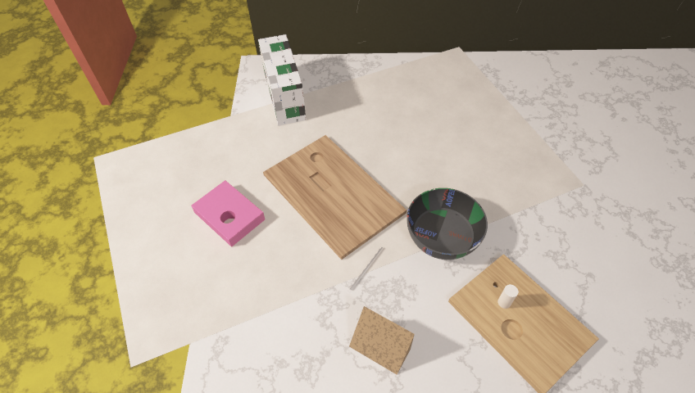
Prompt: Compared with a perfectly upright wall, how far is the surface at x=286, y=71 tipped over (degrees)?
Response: about 90°

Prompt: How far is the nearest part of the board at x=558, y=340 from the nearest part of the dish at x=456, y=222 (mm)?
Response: about 28 mm

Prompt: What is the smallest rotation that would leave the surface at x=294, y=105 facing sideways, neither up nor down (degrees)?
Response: about 0°

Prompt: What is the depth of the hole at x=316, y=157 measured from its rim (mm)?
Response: about 6 mm

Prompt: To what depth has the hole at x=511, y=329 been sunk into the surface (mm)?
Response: about 7 mm

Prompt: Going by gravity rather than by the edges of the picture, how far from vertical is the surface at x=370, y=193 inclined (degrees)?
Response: about 90°

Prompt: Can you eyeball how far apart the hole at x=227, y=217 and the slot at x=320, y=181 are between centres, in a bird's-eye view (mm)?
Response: about 145 mm

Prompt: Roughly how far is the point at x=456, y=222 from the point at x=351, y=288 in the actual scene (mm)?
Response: about 182 mm

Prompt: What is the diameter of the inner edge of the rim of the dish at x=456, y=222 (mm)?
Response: about 104 mm

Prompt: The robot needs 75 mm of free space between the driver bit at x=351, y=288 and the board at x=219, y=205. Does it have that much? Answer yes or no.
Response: yes

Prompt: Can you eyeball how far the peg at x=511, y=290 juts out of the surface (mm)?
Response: about 34 mm

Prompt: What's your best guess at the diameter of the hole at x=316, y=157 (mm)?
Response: about 21 mm

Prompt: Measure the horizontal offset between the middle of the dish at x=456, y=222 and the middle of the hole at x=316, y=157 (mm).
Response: about 228 mm

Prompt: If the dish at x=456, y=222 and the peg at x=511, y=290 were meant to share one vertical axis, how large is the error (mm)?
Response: about 125 mm

